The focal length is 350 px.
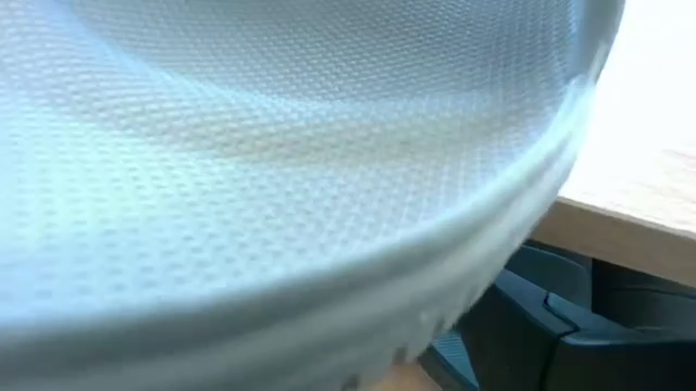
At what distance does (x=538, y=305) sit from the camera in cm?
6.8

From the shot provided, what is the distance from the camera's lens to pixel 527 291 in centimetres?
7.4

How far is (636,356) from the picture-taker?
43mm

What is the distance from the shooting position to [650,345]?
42mm

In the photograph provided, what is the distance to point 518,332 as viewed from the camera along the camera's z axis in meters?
0.067

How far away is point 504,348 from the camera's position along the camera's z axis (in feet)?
0.236

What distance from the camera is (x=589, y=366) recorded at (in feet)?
0.165

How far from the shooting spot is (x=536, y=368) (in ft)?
0.202

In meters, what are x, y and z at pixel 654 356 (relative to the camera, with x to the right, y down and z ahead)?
(0.036, 0.019, 0.041)

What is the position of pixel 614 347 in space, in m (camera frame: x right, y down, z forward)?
(0.035, 0.020, 0.047)

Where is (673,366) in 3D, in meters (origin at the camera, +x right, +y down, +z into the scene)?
(0.036, 0.019, 0.039)

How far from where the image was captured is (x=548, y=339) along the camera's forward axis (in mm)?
59
